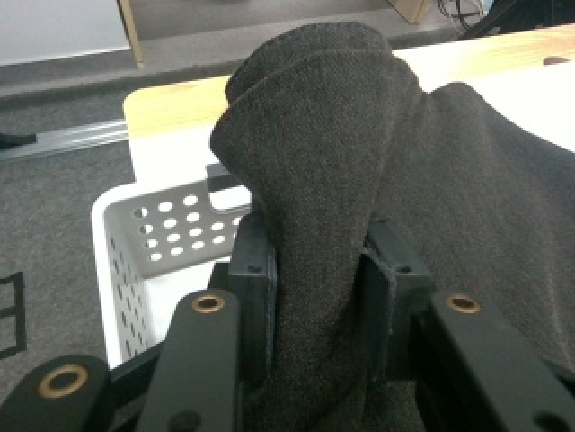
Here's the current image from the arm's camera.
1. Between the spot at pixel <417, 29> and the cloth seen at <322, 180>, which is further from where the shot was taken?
The spot at pixel <417, 29>
